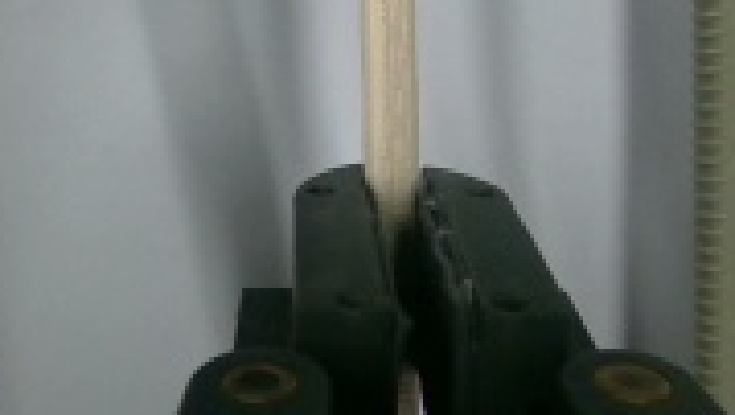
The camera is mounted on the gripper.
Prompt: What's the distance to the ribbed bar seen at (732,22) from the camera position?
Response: 11.5 cm

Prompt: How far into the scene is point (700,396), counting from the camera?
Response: 6.9 cm

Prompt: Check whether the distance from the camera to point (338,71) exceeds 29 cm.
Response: no

